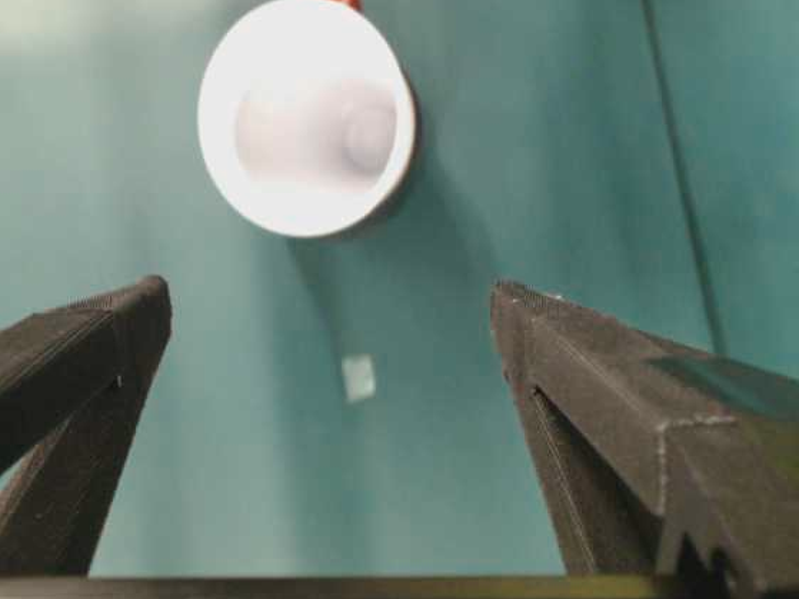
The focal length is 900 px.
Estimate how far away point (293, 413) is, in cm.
38.7
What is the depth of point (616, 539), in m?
0.09
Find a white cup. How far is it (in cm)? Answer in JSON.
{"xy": [305, 96], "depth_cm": 35.4}
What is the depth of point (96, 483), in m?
0.10
